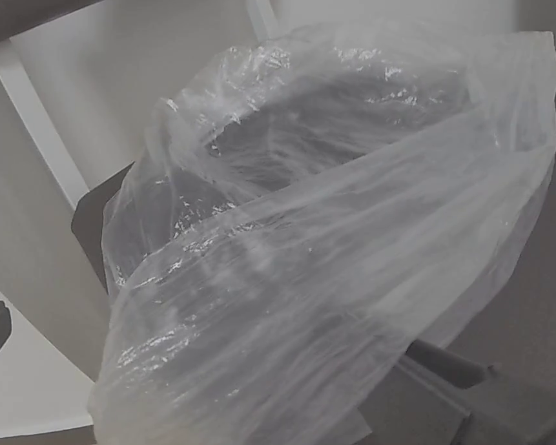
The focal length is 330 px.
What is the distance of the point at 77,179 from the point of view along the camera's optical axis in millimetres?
292

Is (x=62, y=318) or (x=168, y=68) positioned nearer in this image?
(x=62, y=318)

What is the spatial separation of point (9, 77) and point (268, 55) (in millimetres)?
234

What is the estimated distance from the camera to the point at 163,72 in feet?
1.50

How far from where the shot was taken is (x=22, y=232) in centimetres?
31.7

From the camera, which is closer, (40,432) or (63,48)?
(63,48)

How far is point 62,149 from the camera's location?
27.0 cm

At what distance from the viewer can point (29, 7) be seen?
0.19 m

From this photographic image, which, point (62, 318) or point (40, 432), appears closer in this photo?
point (62, 318)

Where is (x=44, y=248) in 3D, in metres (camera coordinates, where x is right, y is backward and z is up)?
(-0.294, -0.367, -0.048)

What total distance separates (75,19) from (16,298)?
37.7 centimetres

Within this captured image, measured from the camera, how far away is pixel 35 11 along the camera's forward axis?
19.3 centimetres

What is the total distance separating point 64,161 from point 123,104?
8.65 inches

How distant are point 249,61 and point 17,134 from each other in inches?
14.25

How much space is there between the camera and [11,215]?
0.30 meters

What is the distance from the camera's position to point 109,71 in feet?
1.36

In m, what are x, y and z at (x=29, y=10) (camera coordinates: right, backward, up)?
(-0.200, -0.188, 0.175)

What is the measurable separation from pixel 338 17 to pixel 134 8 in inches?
14.35

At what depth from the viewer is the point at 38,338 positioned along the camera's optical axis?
30.0 centimetres

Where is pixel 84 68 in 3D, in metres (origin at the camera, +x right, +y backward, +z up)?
(-0.273, -0.392, 0.221)

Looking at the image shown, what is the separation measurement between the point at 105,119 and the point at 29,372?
0.38 meters
